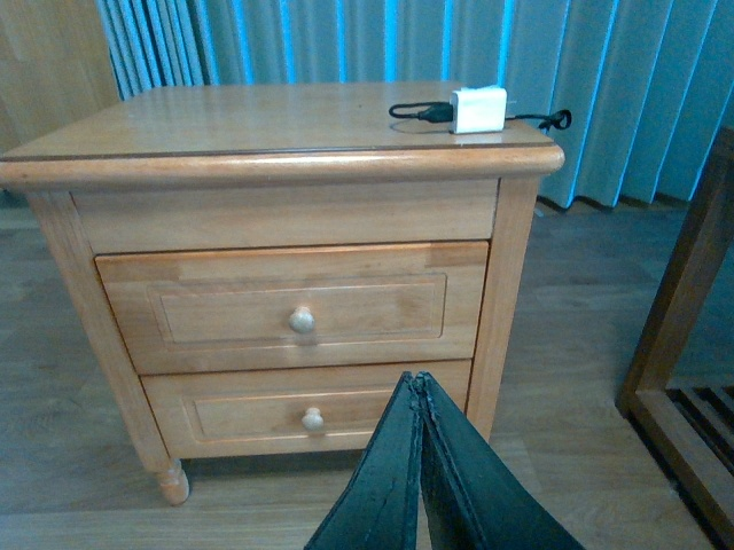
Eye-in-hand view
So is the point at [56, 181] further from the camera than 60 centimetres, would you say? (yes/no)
No.
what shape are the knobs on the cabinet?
They're round.
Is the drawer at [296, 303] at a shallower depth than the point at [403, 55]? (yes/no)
Yes.
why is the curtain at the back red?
It isn't, it's blue.
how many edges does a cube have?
12 edges
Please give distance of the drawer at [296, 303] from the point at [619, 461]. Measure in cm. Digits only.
58
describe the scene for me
A light wooden cabinet stands on a grey-brown wood-look floor with a blue curtain behind it. A small white block with black cable on either side sits on top near the right edge. A dark pointed gripper pokes in from the bottom, and there's a dark brown wooden frame at the right.
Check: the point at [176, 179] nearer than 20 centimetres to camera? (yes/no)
No.
